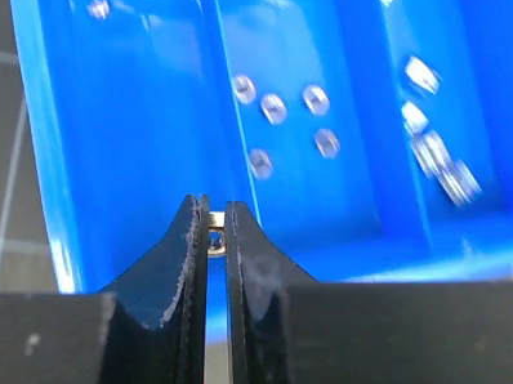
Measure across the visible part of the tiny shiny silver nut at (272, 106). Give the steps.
Real size ≈ 1.9 cm
Edges: (266, 94), (281, 123)
Size in pixels = √((281 − 266)² + (123 − 94)²) = 33 px
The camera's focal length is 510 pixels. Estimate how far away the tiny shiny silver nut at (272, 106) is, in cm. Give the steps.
Distance from the camera = focal length × real size / size in pixels = 510 × 1.9 / 33 = 29.4 cm
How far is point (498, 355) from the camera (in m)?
0.032
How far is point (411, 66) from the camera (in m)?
0.314
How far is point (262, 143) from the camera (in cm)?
30.6
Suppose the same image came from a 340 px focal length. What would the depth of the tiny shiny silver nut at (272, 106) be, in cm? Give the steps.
Distance from the camera = focal length × real size / size in pixels = 340 × 1.9 / 33 = 19.6 cm
